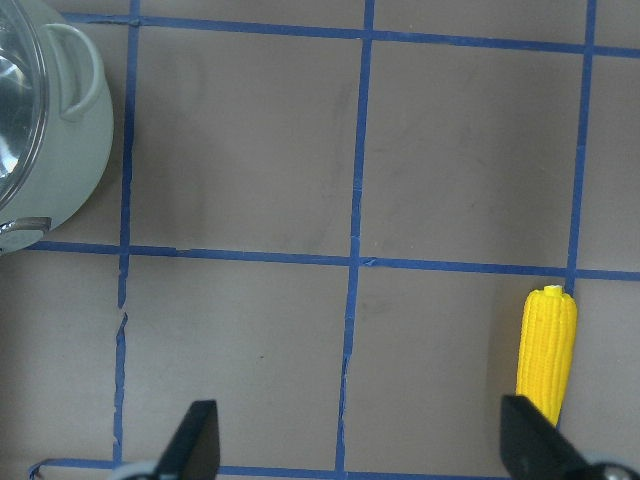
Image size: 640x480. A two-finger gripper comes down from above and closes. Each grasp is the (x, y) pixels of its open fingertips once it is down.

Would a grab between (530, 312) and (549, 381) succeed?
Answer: No

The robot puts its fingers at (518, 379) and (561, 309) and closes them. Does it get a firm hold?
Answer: No

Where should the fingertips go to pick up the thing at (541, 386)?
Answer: [[502, 341], [576, 348]]

